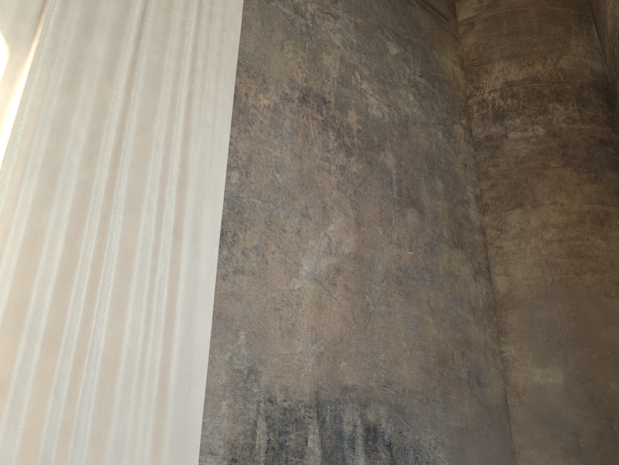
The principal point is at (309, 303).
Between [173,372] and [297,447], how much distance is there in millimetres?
1270

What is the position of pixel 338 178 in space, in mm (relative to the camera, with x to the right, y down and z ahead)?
(316, -1352, 5732)

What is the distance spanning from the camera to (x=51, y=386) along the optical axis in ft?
10.5

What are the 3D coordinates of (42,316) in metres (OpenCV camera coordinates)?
(-1.67, 0.08, 3.33)

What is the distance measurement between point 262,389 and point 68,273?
171cm

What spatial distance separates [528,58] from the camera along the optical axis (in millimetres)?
8095

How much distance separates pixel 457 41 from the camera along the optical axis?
8.59 m

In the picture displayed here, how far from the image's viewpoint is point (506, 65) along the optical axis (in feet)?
26.7

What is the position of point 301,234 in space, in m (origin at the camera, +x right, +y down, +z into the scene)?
(-0.08, -0.68, 5.13)

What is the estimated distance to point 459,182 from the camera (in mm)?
7223

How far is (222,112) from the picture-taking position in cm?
482

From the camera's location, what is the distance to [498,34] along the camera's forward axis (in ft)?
27.6

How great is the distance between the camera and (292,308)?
4774 millimetres

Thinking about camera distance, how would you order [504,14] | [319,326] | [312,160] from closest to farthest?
[319,326]
[312,160]
[504,14]

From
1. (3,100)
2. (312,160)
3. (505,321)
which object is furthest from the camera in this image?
(505,321)

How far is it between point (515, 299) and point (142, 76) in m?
4.94

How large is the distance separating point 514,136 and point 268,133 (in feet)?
13.5

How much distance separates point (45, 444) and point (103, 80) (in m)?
2.78

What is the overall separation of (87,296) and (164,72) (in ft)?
7.12

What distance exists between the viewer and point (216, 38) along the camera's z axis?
5070mm

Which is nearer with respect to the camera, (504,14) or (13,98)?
(13,98)

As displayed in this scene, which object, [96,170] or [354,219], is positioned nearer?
[96,170]

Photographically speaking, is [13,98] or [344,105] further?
[344,105]
